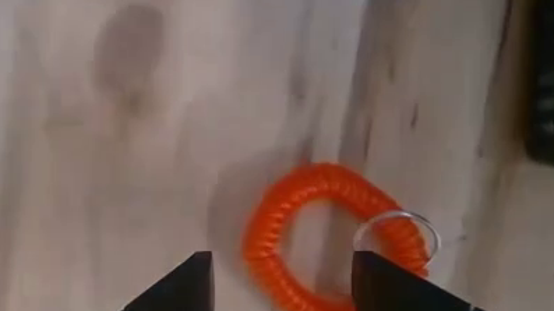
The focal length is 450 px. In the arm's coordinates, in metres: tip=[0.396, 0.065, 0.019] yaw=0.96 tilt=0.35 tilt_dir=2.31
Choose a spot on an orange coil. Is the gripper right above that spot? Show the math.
Orange coil: pixel (316, 181)
Where the gripper would land: (279, 251)
Error right in the image ≈ 0.011 m
Error up in the image ≈ 0.020 m
Image right, in the arm's axes = (cos(yaw), sin(yaw)) = (cos(0.96), sin(0.96)) = (0.574, 0.819)
Image up, in the arm's axes = (-sin(yaw), cos(yaw)) = (-0.819, 0.574)
Move = error right × image right + error up × image up = 0.011 × (0.574, 0.819) + 0.020 × (-0.819, 0.574) = (-0.010, 0.020) m
Target = tip + move = (0.396, 0.065) + (-0.010, 0.020) = (0.386, 0.085) m
Distance to move = √((-0.010)² + 0.020²) = 0.022 m
Lined up (within 0.02 m)? 0.022 ≥ 0.02, so no
